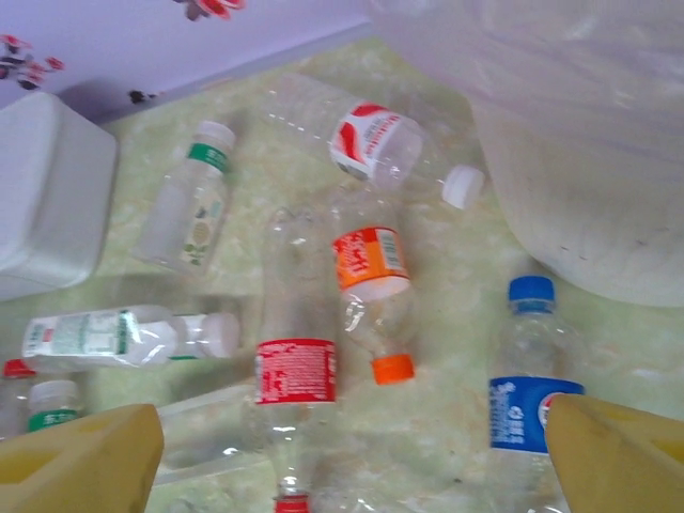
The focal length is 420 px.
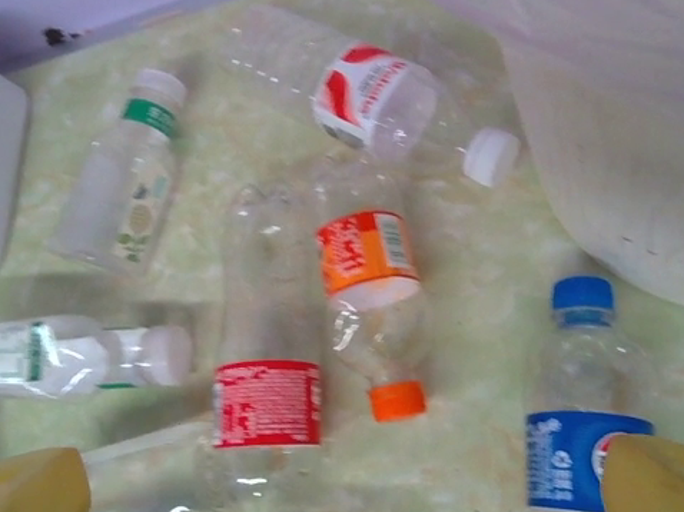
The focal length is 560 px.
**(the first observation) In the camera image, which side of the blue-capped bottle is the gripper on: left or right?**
left

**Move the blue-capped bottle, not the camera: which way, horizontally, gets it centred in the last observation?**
left

